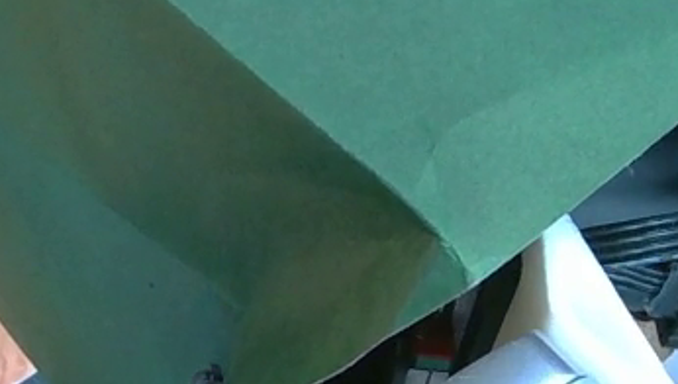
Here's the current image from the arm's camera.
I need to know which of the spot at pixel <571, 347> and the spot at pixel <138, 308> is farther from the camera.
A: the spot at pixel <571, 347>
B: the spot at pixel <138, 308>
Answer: B
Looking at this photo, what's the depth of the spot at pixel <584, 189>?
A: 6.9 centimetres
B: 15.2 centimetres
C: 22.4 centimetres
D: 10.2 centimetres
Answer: D
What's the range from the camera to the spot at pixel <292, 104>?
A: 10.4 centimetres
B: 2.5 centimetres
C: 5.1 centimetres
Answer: A
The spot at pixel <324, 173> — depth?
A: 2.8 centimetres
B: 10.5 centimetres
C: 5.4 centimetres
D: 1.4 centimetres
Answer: B
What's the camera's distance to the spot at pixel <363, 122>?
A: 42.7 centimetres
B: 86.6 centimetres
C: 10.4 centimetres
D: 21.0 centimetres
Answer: C
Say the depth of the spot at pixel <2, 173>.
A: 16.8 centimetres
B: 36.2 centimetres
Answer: A
